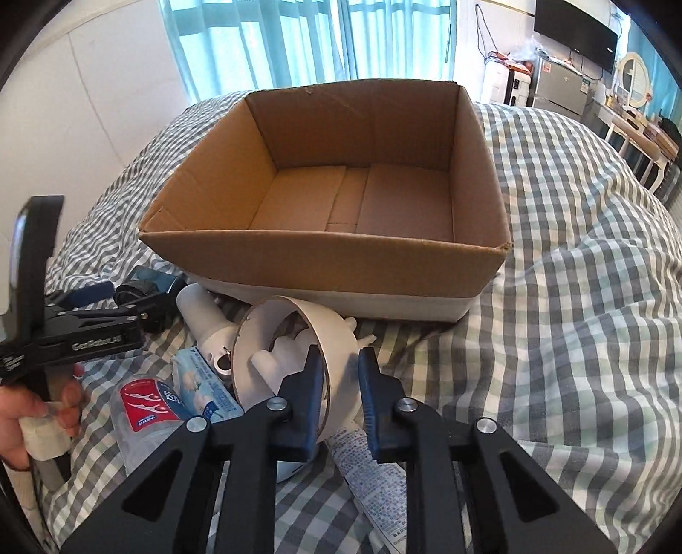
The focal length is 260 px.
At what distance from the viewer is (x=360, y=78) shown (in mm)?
1737

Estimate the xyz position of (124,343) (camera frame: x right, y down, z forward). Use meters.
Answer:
(-0.149, 0.039, 0.132)

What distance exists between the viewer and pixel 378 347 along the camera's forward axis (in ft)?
0.614

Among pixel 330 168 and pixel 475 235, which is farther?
pixel 330 168

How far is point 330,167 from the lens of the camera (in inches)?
11.19

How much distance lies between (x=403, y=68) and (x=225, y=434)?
8.008 feet

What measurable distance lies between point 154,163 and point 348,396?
1.659 feet

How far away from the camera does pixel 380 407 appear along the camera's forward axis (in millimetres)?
79

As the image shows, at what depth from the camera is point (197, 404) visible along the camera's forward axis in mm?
134

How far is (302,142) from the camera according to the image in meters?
0.258

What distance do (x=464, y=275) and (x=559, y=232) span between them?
6.18 inches

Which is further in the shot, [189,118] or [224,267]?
[189,118]

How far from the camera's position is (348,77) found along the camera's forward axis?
1720mm

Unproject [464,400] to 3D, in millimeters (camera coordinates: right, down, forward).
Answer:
(73, 67, 132)

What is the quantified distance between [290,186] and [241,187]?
6.2 cm

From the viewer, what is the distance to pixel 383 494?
97 mm

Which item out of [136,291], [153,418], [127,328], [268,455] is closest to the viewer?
[268,455]

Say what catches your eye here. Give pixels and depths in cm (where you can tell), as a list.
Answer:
- bed (588, 256)
- clear bottle (145, 409)
- white ring fan (299, 341)
- blue-printed packet (205, 384): 14.3 cm
- cardboard box (324, 264): 12.3 cm
- printed tube (375, 482): 10.4 cm
